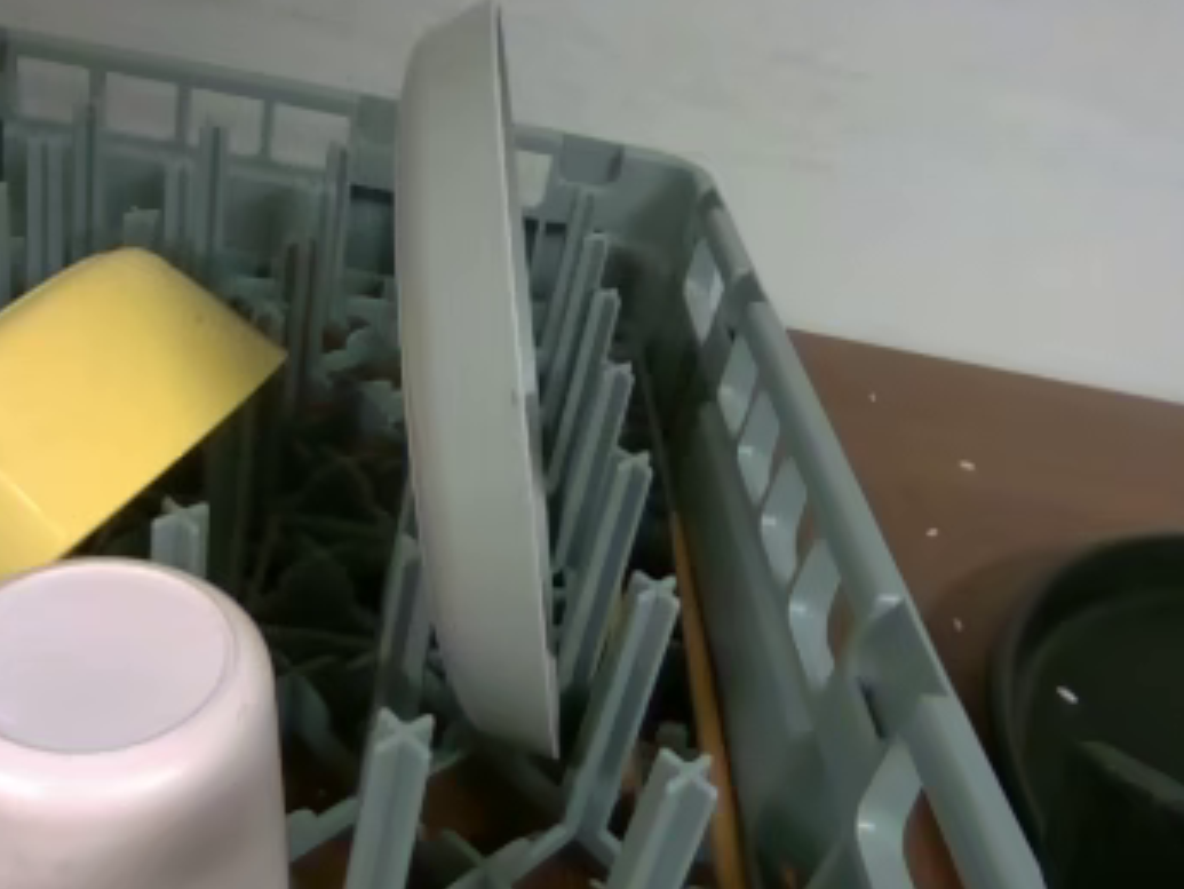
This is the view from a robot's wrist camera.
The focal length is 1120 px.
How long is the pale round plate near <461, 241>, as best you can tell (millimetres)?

Approximately 147 mm

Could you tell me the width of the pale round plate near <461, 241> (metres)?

Approximately 0.024 m

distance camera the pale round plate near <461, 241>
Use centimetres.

Approximately 20.0 cm

